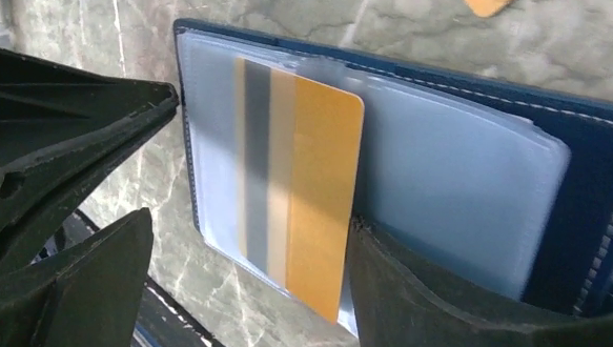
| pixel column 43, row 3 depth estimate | 0.264 m |
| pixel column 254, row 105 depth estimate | 0.152 m |
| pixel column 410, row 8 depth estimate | 0.119 m |
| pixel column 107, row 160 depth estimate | 0.162 m |
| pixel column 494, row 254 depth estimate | 0.120 m |
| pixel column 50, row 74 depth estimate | 0.163 m |
